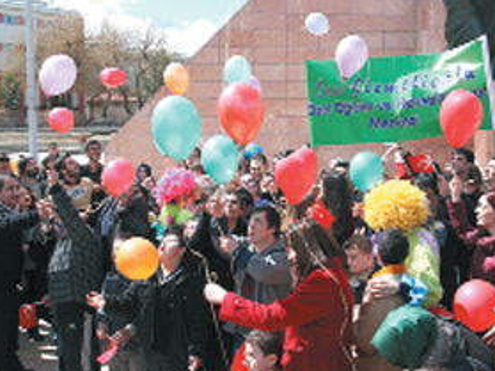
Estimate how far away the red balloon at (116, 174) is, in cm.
592.2
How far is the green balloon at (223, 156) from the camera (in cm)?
539.5
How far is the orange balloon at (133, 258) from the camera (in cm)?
432.8
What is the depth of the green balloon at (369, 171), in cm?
638.3
